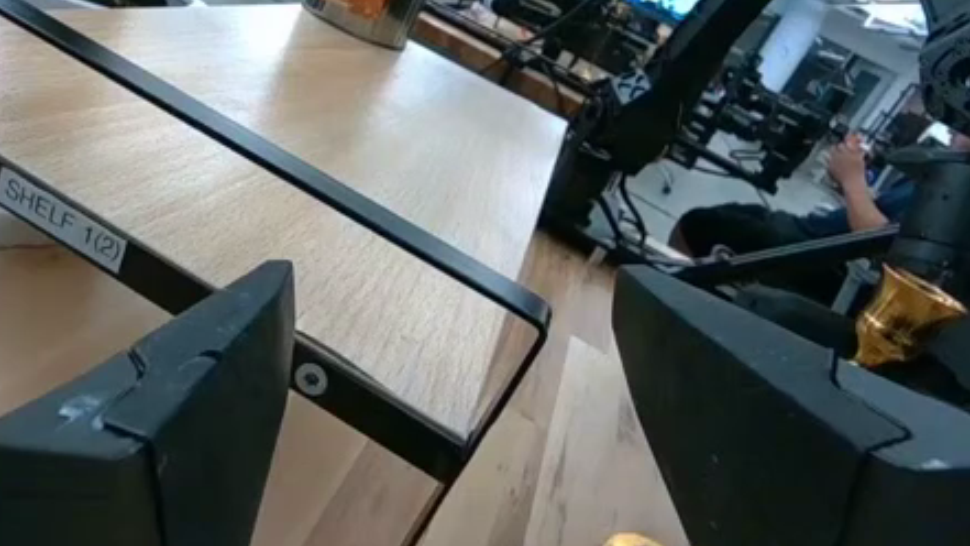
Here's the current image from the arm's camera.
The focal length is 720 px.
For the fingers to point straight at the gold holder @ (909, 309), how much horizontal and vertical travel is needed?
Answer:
Right by 9.7 in and down by 4.9 in
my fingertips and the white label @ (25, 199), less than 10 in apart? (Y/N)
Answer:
Y
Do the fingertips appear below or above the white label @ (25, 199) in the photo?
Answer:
Below
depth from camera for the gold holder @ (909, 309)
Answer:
Roughly 13.9 in
